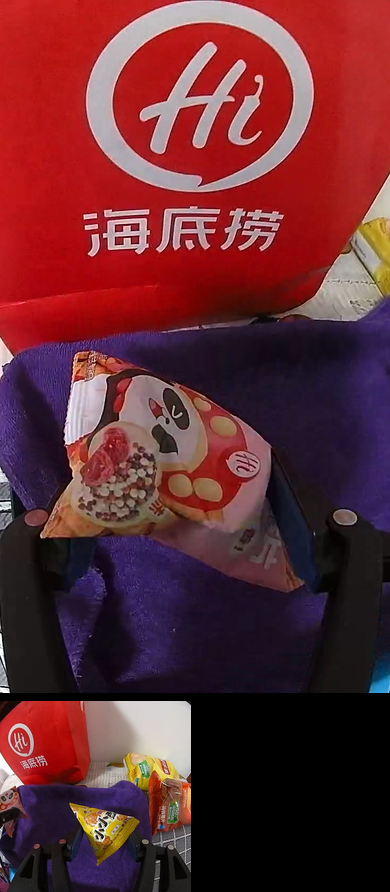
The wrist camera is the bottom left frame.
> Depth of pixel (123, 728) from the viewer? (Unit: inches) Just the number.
7.3
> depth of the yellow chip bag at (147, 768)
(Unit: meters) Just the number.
0.168
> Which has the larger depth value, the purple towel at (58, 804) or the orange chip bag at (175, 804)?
purple towel
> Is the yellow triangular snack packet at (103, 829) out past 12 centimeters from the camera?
No
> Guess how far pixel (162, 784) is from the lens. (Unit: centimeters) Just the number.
12.9
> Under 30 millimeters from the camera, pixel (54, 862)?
No
